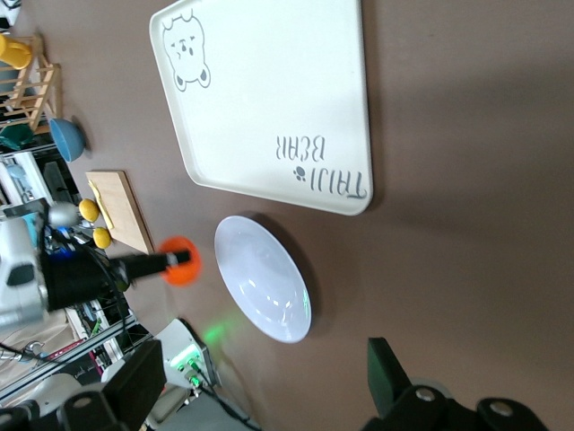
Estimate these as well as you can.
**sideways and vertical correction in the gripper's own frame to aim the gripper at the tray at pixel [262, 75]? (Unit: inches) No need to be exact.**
Move 1 inch left and 8 inches up.

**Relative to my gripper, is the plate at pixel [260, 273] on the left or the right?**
Left.

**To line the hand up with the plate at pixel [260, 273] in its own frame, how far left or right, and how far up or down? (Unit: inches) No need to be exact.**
1 inch left, 3 inches down.

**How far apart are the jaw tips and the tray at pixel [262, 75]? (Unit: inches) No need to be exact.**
Roughly 13 inches.

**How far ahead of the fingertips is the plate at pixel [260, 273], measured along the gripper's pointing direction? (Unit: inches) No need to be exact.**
Roughly 16 inches.

